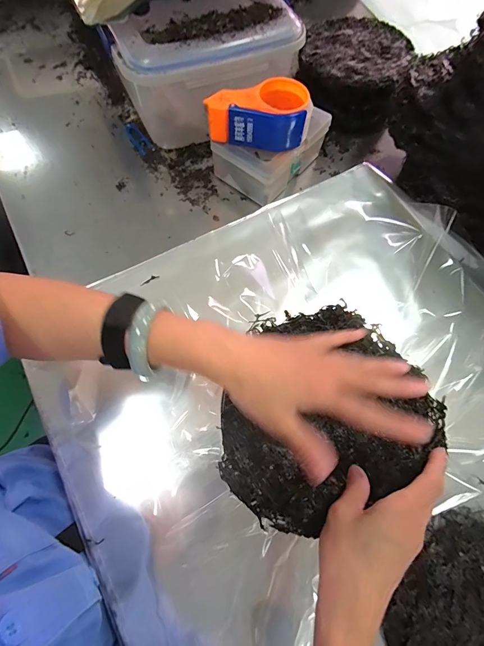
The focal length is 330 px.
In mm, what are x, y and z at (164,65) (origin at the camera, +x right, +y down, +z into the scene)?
(-113, -377, 491)

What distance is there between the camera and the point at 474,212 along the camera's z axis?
519 mm

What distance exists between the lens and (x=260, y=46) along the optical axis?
0.519 metres

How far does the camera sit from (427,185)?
55.8 centimetres

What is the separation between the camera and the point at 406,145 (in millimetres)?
542

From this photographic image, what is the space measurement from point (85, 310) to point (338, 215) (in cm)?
41.6

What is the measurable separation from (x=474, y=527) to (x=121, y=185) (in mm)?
702

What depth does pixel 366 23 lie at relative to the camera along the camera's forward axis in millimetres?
662

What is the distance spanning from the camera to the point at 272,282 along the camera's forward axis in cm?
49.3

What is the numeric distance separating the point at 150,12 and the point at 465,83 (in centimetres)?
48.4

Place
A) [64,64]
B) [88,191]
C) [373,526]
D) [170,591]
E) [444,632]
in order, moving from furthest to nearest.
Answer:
[64,64] > [88,191] > [170,591] > [444,632] > [373,526]

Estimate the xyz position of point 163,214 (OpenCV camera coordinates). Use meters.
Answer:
(-0.135, -0.184, 0.571)

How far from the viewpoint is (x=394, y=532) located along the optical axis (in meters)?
0.246

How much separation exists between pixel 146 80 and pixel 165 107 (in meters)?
0.084

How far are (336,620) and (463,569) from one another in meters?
0.229

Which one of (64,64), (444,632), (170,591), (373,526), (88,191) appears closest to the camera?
(373,526)

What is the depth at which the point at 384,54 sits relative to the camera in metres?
0.624

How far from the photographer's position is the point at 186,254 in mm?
505

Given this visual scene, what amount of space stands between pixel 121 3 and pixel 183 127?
0.174m

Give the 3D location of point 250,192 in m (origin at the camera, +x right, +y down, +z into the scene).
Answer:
(0.015, -0.232, 0.594)

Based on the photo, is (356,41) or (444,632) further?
(356,41)

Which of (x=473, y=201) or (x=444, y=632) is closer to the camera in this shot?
(x=444, y=632)

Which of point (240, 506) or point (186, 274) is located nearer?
point (186, 274)
